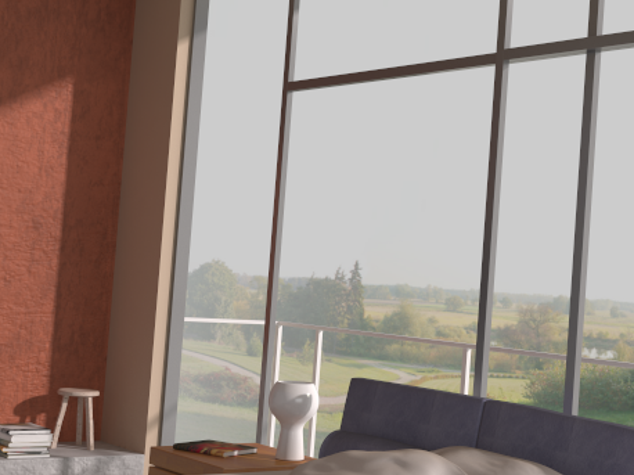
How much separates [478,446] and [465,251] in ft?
64.6

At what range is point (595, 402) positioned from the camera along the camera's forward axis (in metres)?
23.8

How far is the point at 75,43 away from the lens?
7.69m

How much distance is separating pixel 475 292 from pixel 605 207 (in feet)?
10.2

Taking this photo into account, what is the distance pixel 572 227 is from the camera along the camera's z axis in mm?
23988

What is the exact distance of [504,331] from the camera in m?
24.0

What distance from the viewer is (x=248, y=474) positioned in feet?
16.4

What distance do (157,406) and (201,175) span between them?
17319mm

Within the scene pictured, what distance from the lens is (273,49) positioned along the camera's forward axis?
24531mm

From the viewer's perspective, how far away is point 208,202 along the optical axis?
24.5m

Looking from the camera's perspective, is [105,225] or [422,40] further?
[422,40]

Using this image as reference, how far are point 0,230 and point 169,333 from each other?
115 cm

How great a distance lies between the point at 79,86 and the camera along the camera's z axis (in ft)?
25.3

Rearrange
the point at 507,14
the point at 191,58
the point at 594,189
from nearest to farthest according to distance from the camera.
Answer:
1. the point at 507,14
2. the point at 191,58
3. the point at 594,189

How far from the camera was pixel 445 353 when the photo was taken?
2407 centimetres

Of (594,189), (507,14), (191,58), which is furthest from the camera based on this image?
(594,189)

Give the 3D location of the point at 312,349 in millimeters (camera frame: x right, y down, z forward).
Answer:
(-84, 2202, 24244)

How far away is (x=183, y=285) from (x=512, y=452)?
134 inches

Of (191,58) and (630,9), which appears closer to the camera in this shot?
(191,58)

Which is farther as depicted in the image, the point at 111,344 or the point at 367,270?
the point at 367,270

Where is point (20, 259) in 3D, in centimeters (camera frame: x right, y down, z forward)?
(-175, 13, 751)

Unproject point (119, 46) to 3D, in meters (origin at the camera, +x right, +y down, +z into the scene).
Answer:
(-1.23, -1.20, 7.86)

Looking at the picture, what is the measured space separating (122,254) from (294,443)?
2.73 metres
